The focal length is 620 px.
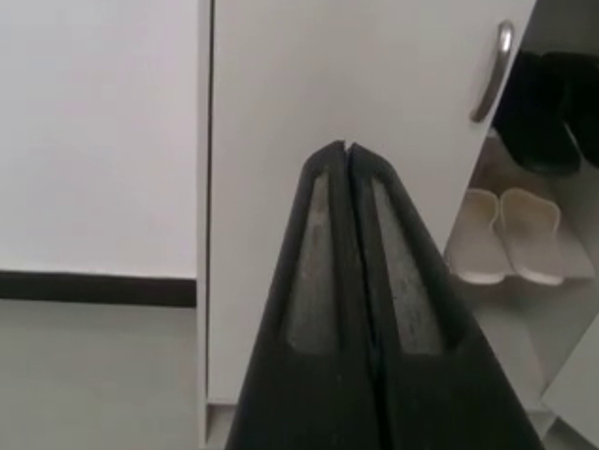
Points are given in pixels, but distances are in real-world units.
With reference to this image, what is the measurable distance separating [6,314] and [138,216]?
0.28 m

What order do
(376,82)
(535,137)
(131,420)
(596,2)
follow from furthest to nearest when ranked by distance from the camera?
(131,420) → (596,2) → (535,137) → (376,82)

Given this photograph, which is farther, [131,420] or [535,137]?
[131,420]

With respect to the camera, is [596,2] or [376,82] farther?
[596,2]

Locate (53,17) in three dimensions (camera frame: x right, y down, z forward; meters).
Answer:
(-0.269, -0.226, 0.658)

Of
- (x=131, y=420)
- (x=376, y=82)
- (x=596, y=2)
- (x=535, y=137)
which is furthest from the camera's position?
(x=131, y=420)

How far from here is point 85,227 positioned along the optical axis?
2.848 ft

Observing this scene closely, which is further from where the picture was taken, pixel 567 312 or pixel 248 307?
pixel 567 312

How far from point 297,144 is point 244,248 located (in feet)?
0.40

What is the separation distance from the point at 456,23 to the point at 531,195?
0.39 m

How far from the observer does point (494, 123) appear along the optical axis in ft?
1.85

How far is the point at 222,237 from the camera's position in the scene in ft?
1.76

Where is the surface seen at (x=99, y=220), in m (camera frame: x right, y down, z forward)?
(-0.280, -0.008, 0.858)

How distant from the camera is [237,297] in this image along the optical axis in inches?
23.53

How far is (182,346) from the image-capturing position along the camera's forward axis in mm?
936

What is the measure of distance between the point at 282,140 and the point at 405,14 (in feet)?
0.43

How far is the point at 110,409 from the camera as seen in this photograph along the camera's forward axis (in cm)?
86.5

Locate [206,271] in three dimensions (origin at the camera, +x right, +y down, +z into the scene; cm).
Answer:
(-8.5, 4.1, 56.6)

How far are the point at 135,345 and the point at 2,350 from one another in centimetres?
18.8

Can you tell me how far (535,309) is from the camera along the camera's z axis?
2.836 ft

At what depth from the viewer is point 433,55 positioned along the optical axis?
0.43m

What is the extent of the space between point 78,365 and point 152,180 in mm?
302

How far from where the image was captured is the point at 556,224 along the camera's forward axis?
2.450ft
